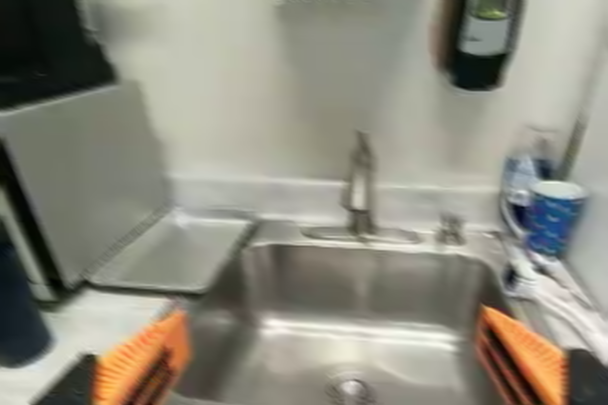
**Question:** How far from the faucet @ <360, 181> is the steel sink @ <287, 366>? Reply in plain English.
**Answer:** Going straight from the steel sink @ <287, 366> to the faucet @ <360, 181> covers 41.4 cm.

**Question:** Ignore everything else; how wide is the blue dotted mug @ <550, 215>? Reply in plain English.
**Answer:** The real-world width of the blue dotted mug @ <550, 215> is close to 13.9 cm.

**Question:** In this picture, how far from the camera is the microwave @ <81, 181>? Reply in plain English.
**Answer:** Judging by eye, the microwave @ <81, 181> is 63.6 cm from the camera.

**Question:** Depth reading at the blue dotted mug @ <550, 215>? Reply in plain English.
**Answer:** The depth of the blue dotted mug @ <550, 215> is 67.9 cm.

